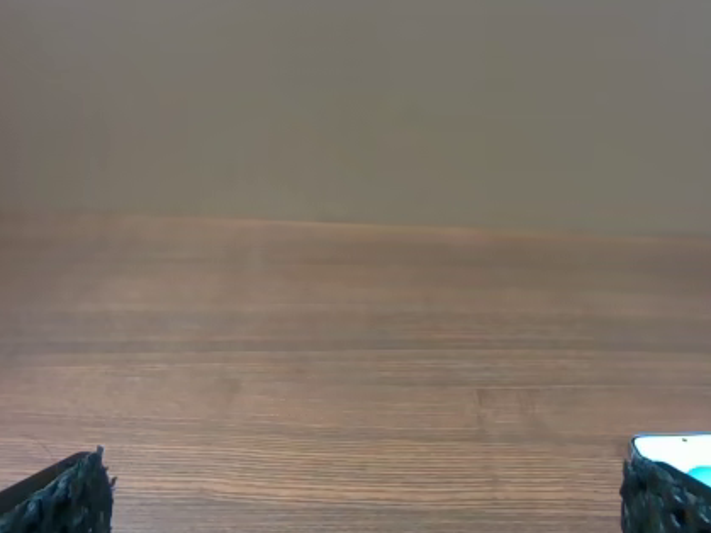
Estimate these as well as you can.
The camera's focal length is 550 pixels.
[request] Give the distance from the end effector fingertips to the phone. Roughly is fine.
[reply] 0.31 m.
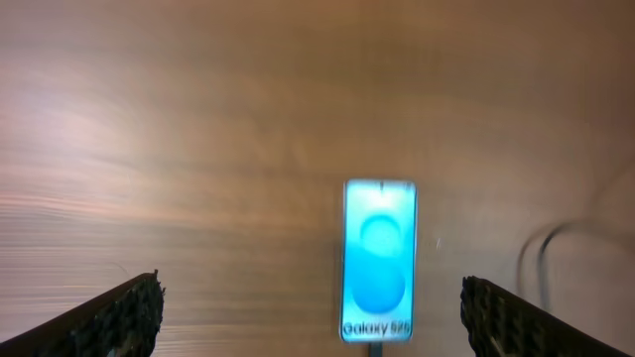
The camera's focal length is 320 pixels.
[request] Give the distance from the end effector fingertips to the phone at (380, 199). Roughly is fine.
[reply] 0.21 m.
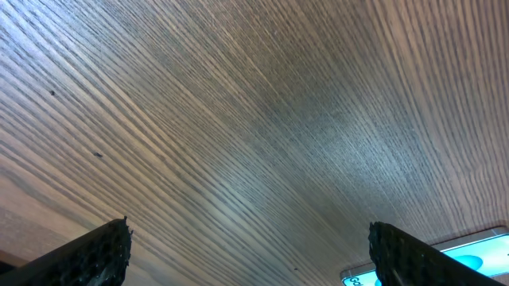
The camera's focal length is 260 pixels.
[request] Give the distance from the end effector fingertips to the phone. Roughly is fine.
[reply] 0.24 m.
